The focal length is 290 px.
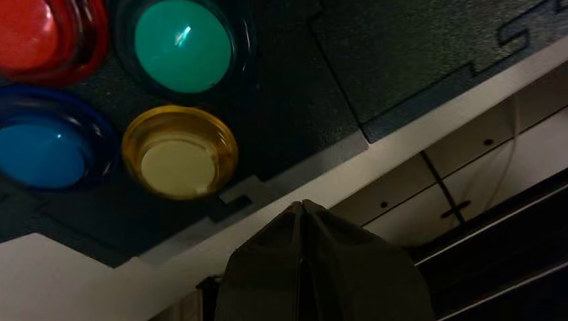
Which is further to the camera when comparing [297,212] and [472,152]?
[472,152]

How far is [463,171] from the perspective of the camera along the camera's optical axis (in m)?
0.365

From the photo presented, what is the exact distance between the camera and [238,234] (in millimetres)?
252

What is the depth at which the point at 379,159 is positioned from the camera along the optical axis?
0.226m

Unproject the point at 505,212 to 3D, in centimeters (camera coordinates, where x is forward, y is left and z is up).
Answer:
(27.4, -21.2, -4.9)

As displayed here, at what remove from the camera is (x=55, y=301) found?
0.872 ft

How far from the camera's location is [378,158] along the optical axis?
22.6cm

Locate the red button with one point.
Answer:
(29,33)

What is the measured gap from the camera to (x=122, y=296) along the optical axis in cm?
27.7

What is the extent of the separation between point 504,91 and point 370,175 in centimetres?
11.1

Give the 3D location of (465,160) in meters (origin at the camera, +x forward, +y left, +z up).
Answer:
(0.357, -0.226, 0.001)

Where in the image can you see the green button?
(181, 45)

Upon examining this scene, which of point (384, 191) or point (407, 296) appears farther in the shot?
point (384, 191)

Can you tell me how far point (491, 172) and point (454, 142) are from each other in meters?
0.080

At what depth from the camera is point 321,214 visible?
11.7cm

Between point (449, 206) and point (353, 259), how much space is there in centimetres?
37.9

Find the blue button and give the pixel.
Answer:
(40, 155)

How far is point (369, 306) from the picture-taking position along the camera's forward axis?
0.069m

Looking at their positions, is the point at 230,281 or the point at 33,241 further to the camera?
the point at 33,241

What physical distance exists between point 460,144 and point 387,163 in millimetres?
174

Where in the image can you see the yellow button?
(179, 154)
